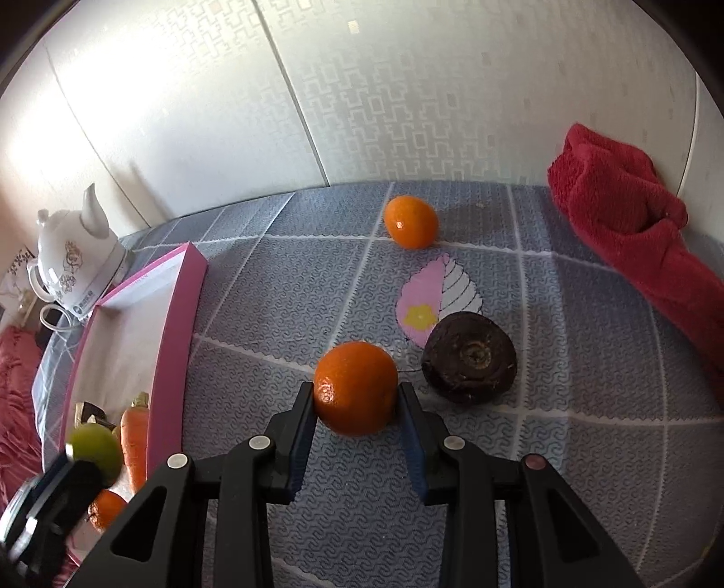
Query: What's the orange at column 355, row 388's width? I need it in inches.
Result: 1.4 in
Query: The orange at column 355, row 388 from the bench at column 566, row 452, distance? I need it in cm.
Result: 10.3 cm
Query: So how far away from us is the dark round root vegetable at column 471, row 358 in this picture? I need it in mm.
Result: 108 mm
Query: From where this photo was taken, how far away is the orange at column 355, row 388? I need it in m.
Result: 0.106 m
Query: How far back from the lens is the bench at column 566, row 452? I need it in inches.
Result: 3.5 in
